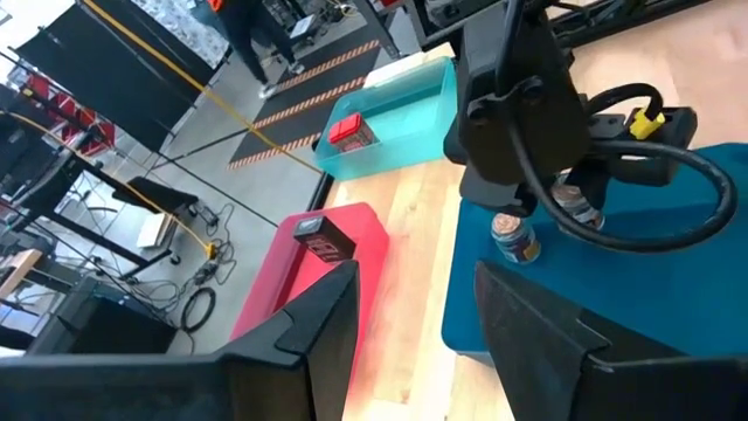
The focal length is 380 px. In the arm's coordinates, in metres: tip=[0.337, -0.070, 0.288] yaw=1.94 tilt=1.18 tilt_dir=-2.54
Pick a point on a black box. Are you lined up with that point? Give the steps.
Black box: pixel (318, 234)
Where the gripper would land if lowered straight down: below the picture
Offset right in the picture: about -0.235 m
Offset up in the picture: about 0.289 m
Picture right, in the arm's axes = (cos(yaw), sin(yaw)) = (cos(1.94), sin(1.94)) = (-0.361, 0.933)
Picture up, in the arm's axes = (-sin(yaw), cos(yaw)) = (-0.933, -0.361)
Move = offset right * picture right + offset up * picture up = -0.235 * (-0.361, 0.933) + 0.289 * (-0.933, -0.361) = (-0.185, -0.324) m
New position = tip + move = (0.337, -0.070) + (-0.185, -0.324) = (0.152, -0.394) m
Length of the move = sqrt((-0.185)^2 + (-0.324)^2) = 0.373 m
Lined up (within 0.02 m)? 0.373 >= 0.02, so no
